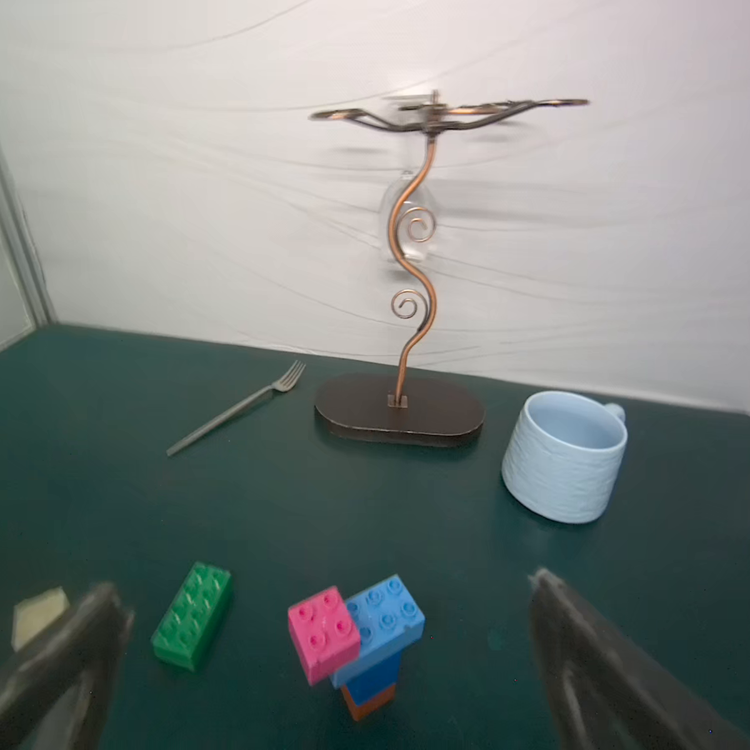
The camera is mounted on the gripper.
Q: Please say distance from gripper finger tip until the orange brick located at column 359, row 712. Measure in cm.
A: 24.6 cm.
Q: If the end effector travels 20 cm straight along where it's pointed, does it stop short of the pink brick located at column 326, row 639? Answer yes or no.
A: No.
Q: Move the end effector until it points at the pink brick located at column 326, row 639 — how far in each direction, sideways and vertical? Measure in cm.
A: 0.5 cm right, 14.0 cm down.
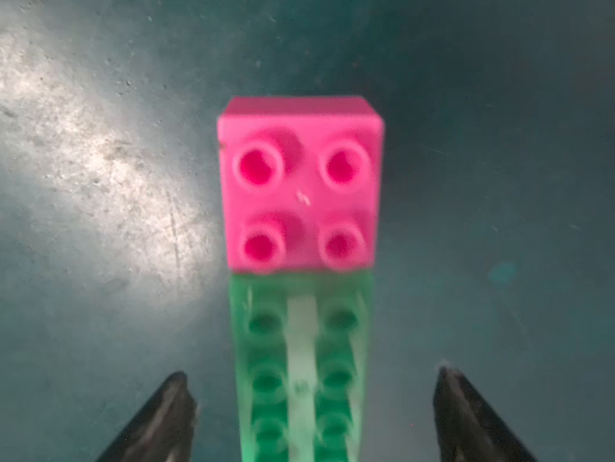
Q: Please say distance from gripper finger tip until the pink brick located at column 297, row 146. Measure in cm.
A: 5.8 cm.
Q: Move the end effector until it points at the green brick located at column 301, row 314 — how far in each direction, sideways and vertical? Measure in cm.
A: 0.1 cm left, 2.1 cm up.
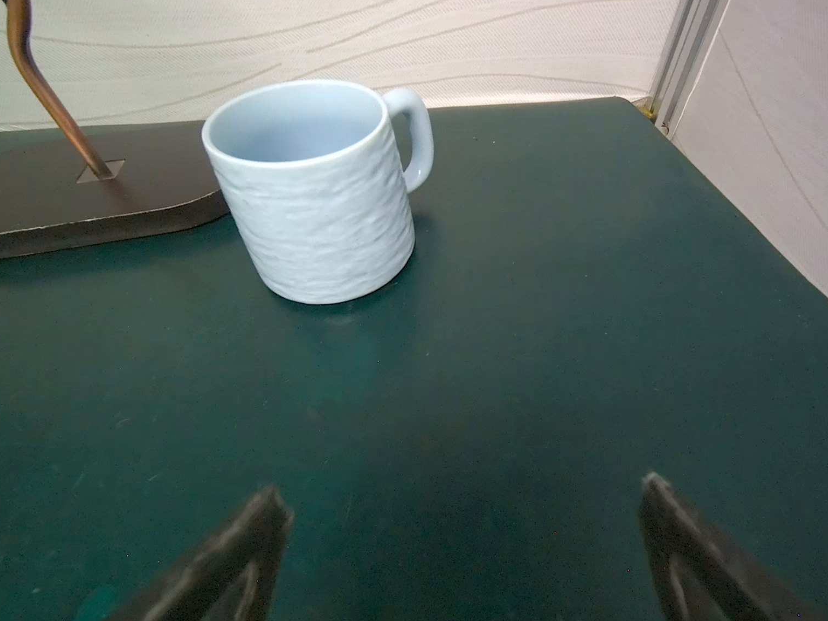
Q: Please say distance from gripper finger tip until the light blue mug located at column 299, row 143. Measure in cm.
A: 21.6 cm.
